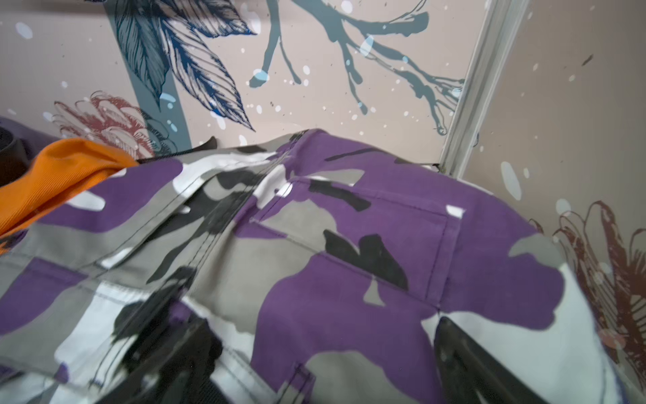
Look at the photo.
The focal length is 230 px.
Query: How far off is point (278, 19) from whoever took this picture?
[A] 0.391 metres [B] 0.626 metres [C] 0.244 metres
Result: A
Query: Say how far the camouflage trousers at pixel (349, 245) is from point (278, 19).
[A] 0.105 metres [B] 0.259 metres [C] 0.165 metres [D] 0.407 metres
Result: D
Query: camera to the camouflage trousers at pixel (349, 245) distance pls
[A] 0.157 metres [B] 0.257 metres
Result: A
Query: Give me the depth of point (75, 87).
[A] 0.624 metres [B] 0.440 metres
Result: B
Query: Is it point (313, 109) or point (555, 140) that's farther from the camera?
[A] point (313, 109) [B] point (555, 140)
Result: A
